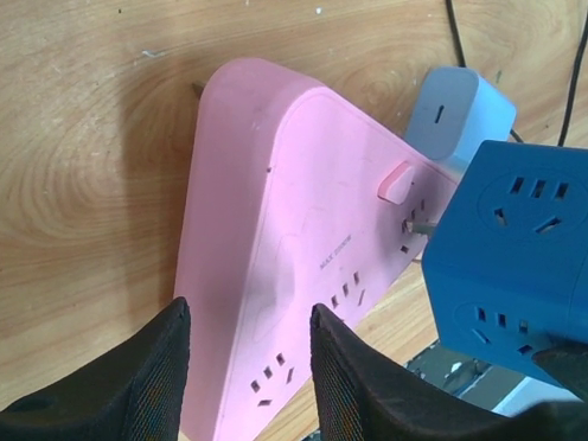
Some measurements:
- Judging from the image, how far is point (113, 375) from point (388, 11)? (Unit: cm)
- around 18cm
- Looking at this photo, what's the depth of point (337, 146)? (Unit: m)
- around 0.14m
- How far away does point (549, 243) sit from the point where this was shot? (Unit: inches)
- around 6in
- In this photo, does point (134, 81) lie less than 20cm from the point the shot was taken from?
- yep
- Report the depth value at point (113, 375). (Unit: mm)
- around 85mm
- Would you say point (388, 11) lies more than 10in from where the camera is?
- nope
